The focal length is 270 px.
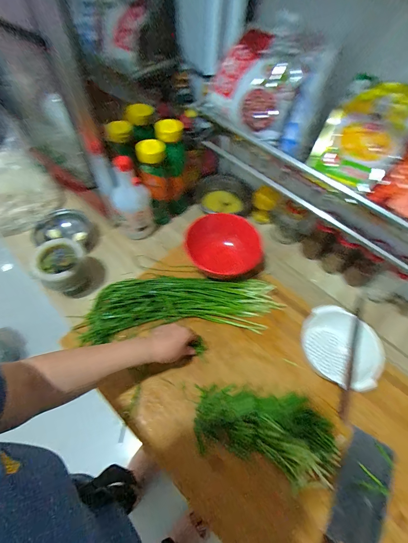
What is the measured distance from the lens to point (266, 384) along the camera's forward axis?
1.780 ft

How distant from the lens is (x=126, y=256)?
727 millimetres

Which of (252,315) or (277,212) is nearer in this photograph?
(252,315)

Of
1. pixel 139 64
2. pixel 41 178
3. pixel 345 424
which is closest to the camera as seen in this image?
pixel 345 424

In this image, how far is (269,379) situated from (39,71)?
1.06 meters

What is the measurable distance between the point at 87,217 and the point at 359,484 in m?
0.84

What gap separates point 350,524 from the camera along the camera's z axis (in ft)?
1.41

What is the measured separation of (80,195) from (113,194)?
21.3 cm

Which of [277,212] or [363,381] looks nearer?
[363,381]

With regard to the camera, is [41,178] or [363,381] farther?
[41,178]

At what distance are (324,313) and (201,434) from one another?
1.072 ft

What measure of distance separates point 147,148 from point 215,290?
35.7 centimetres

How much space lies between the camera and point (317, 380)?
0.54 metres

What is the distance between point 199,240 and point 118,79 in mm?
510

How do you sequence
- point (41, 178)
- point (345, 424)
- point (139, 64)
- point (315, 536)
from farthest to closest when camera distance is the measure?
point (41, 178)
point (139, 64)
point (345, 424)
point (315, 536)

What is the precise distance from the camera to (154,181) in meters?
0.68

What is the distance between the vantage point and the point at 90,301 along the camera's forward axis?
63.1cm

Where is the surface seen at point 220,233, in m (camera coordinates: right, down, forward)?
(0.040, -0.094, 0.679)

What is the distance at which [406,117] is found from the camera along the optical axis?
42.7 centimetres

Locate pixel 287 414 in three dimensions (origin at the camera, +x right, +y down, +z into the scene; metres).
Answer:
(0.151, 0.258, 0.490)

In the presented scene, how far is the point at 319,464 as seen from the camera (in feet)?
1.51

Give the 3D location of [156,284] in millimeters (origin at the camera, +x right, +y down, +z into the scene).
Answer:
(-106, 29, 607)

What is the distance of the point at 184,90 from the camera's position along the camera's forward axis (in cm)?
70.3
